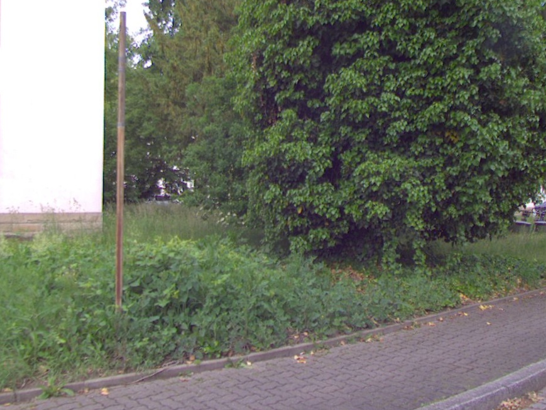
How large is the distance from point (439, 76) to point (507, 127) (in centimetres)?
126

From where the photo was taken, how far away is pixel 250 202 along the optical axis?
1193 centimetres

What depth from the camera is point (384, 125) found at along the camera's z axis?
8776 mm

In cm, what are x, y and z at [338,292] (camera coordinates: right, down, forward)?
(72, 93, 699)

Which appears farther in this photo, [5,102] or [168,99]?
[168,99]

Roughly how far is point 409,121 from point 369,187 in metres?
1.07

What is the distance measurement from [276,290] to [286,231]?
9.55ft

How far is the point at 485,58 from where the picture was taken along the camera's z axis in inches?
339

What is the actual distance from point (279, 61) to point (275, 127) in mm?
932

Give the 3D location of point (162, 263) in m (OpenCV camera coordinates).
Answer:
(-1.16, 0.58, 6.47)

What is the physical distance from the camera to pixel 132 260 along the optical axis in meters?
6.40

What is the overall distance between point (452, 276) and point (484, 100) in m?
2.47

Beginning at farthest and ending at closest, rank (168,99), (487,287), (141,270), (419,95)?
(168,99) > (487,287) > (419,95) > (141,270)

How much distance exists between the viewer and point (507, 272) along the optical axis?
10516 millimetres

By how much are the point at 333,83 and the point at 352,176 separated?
1.31 m

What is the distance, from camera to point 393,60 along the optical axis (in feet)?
28.3

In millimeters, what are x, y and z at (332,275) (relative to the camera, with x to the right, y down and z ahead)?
(855, 982, 9210)

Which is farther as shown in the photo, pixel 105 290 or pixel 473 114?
pixel 473 114

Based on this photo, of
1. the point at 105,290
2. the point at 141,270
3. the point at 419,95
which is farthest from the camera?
the point at 419,95

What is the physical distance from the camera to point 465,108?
8.53 metres

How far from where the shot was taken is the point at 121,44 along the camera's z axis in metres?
5.37

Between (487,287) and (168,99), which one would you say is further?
(168,99)

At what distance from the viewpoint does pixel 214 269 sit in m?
6.80
